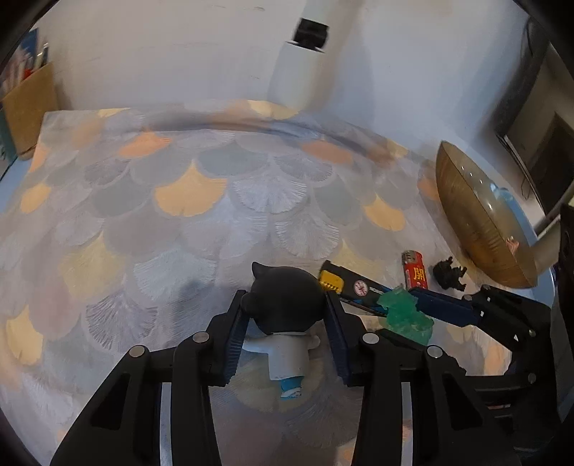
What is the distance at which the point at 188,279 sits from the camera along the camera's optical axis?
12.5cm

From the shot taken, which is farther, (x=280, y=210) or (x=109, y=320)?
(x=280, y=210)

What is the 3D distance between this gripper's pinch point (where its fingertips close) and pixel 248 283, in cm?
2.4

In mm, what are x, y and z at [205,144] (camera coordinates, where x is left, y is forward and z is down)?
(71, 177, -86)

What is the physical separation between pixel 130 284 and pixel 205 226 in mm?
66

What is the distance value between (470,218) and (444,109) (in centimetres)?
25.2

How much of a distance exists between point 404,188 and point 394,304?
0.627 ft

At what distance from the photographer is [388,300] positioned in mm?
125

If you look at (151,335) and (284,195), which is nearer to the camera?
(151,335)

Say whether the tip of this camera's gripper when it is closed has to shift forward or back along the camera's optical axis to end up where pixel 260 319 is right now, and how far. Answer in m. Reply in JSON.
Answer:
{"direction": "back", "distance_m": 0.029}

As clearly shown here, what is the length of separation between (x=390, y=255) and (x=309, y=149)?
0.127 meters

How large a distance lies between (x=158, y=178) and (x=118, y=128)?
0.335 ft

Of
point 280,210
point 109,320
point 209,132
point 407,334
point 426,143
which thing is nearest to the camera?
point 109,320

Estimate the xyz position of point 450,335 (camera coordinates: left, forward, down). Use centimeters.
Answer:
(-15.5, 14.9, 9.0)

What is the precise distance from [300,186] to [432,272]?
15.7 cm

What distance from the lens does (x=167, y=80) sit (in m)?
0.206

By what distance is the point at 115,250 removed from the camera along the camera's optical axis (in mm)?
118

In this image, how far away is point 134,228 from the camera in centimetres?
13.1

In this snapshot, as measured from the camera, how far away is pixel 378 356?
64 mm

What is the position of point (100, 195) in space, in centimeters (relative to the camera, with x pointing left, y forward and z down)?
(15.5, 13.5, -3.7)

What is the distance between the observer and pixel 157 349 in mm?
96

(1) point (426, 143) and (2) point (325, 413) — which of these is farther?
(1) point (426, 143)

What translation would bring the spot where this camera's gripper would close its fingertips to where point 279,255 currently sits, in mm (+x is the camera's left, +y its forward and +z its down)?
(3, 19, -24)

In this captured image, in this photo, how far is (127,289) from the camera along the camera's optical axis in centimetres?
10.9

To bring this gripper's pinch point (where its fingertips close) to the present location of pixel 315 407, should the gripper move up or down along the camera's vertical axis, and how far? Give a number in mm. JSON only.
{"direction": "down", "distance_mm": 63}

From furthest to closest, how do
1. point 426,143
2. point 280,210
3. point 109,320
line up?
1. point 426,143
2. point 280,210
3. point 109,320

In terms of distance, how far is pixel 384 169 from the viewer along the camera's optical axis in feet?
0.840
